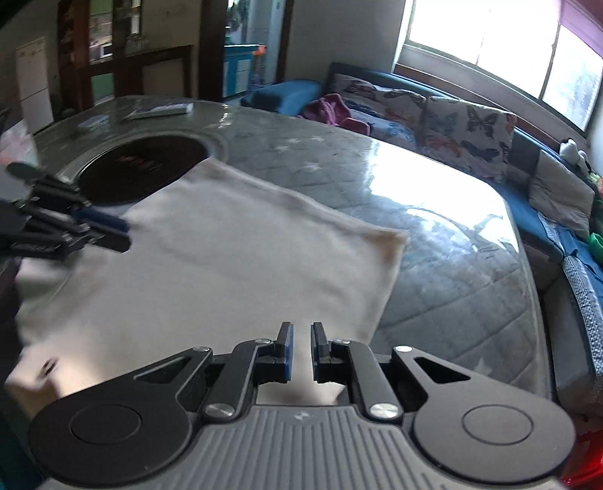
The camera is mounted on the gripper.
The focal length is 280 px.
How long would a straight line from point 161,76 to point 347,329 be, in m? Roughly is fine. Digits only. 2.84
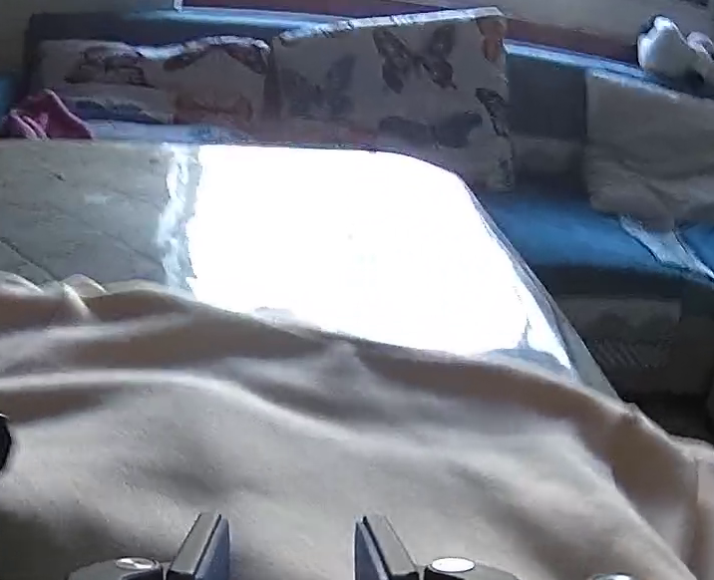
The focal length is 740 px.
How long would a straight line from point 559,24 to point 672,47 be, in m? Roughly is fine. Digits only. 0.66
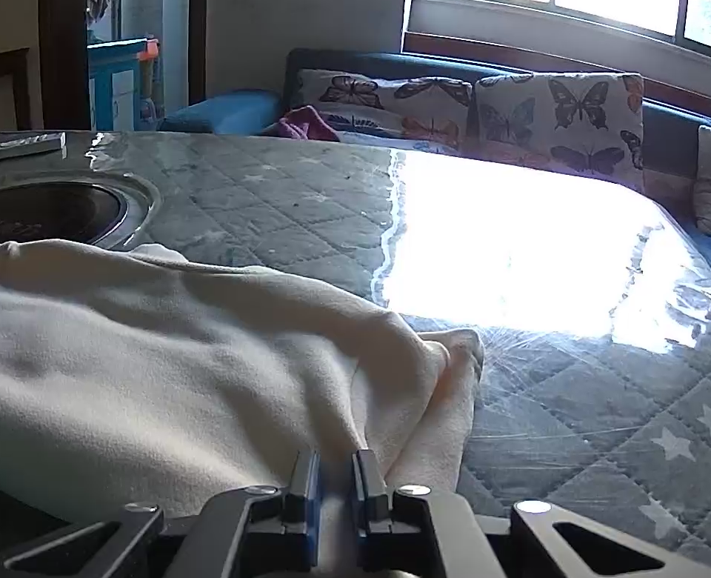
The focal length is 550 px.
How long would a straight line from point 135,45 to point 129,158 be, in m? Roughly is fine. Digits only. 3.12
